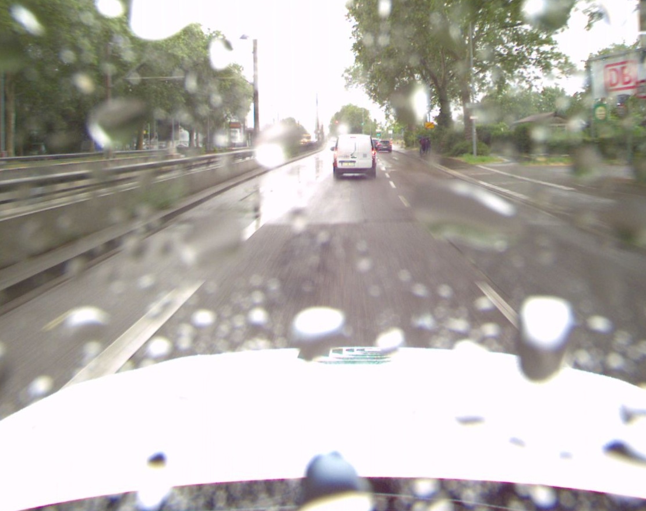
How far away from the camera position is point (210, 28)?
7069 cm

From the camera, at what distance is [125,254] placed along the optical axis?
25.8ft

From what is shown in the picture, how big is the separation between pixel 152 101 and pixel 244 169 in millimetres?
45396

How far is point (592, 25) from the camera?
2533 cm

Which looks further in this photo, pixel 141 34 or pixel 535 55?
pixel 141 34

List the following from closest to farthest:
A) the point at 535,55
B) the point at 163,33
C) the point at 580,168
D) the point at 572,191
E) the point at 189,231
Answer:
the point at 189,231
the point at 572,191
the point at 580,168
the point at 535,55
the point at 163,33

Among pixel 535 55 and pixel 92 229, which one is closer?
pixel 92 229

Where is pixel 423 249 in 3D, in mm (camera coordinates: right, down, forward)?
(1379, -106, 7868)

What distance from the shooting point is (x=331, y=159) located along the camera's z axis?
21587 mm

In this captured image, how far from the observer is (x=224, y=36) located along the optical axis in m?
71.2

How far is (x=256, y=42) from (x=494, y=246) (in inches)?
946

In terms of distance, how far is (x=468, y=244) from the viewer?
8156mm

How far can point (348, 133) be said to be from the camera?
70.9ft

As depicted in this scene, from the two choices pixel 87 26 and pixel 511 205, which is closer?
pixel 511 205

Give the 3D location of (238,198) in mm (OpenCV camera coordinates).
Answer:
(-2178, -1449, 14609)

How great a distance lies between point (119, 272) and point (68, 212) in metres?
2.01

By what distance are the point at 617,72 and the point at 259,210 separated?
25095mm

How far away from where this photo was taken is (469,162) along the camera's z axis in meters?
33.3

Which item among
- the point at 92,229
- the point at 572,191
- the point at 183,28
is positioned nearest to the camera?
the point at 92,229

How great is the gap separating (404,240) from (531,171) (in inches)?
688

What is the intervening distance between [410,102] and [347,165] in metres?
46.3

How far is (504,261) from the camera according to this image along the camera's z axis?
6.97 metres

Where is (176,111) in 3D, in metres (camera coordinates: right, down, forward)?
(-20.40, -19.54, 76.48)
